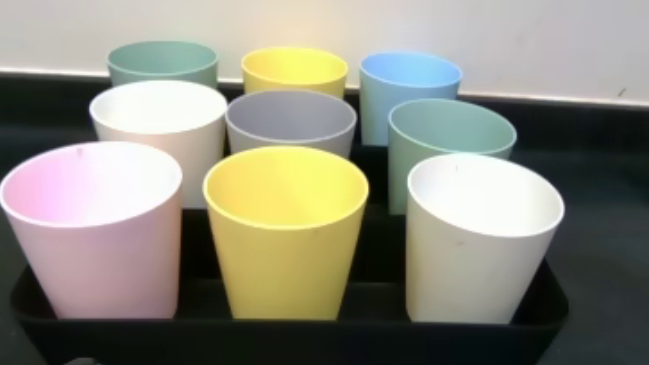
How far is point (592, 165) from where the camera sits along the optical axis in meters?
0.508

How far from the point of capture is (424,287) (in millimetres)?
275

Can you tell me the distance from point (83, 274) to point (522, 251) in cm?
18.8

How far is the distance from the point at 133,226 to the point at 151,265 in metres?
0.028

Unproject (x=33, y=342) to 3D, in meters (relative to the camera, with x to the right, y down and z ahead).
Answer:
(-0.133, 0.074, 0.266)

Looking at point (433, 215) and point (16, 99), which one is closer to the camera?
point (433, 215)

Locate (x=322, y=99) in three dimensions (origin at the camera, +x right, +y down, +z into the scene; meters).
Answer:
(0.000, -0.050, 0.358)

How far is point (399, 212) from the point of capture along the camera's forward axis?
1.160 feet

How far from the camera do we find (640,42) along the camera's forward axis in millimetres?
475

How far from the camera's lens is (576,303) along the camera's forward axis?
337 mm

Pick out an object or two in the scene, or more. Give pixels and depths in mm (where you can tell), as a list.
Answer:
- cups [286, 228]
- tray [279, 346]: 267 mm

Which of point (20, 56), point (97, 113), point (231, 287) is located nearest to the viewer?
point (231, 287)

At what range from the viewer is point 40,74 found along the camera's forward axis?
48.2 centimetres

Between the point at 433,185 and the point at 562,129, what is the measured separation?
0.254 metres

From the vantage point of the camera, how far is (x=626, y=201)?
1.492 feet

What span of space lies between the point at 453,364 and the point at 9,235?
28.4 cm

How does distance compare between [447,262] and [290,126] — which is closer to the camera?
[447,262]

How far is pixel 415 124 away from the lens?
363mm
